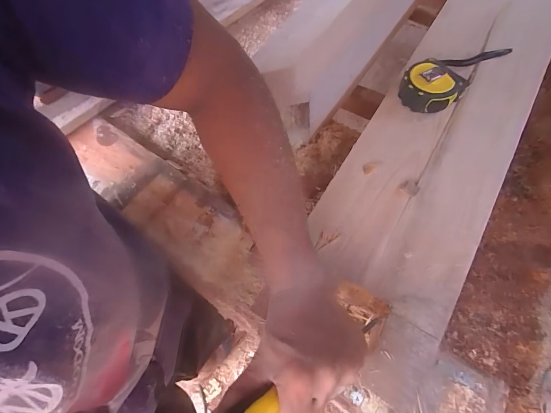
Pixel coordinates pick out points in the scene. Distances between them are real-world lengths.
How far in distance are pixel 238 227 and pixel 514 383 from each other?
1.159 m

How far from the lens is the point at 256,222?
289mm

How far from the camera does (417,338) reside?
0.297 m

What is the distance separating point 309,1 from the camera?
0.436 m

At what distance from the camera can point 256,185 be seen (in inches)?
11.27

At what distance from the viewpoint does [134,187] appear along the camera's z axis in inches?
19.11

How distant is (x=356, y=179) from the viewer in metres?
0.380

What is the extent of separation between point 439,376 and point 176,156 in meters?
0.473

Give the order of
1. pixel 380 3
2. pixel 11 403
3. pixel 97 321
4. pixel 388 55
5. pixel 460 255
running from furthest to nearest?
pixel 388 55 → pixel 380 3 → pixel 460 255 → pixel 97 321 → pixel 11 403

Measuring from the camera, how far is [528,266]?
1.196 metres

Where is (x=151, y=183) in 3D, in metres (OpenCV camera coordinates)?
(-0.192, -0.035, 0.484)

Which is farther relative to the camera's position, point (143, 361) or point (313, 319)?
point (143, 361)

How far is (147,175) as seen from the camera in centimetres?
49.3

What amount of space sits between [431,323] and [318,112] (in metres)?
0.350

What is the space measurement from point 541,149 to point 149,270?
1.746 m

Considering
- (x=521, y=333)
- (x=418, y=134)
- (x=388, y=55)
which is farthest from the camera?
(x=388, y=55)

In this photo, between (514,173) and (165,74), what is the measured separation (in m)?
1.619

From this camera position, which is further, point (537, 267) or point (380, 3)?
point (537, 267)

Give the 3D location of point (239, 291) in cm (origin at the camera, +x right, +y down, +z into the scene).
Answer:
(-4.6, 10.8, 39.9)

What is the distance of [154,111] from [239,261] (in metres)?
0.358

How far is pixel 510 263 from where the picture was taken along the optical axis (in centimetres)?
120.0

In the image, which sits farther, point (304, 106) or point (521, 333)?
point (521, 333)

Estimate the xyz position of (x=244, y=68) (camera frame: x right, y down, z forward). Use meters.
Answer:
(-0.027, -0.121, 0.274)
